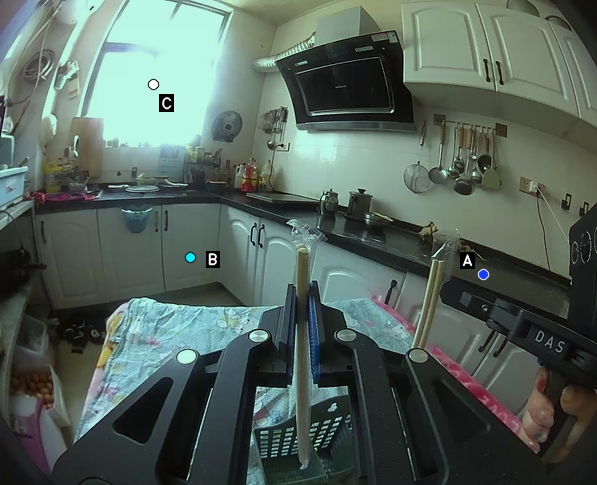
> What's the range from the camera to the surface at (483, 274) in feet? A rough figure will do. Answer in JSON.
{"estimate_ft": 2}
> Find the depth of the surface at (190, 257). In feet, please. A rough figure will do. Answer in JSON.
{"estimate_ft": 5}
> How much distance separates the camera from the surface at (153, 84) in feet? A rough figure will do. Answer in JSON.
{"estimate_ft": 4}
